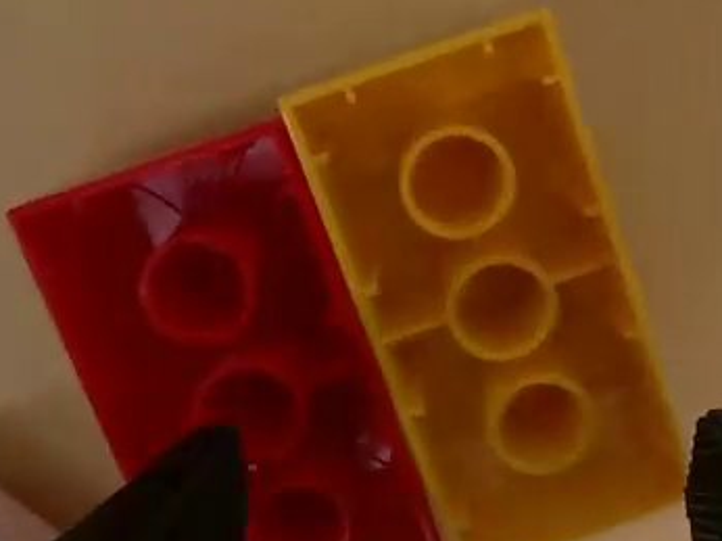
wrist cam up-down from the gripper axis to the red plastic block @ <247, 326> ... 1.3 centimeters up
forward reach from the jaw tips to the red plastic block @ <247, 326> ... 0.9 centimeters
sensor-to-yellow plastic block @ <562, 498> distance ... 10.4 centimeters
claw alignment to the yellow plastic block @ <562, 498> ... 1.2 centimeters to the right / 1.1 centimeters down
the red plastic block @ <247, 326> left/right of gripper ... left
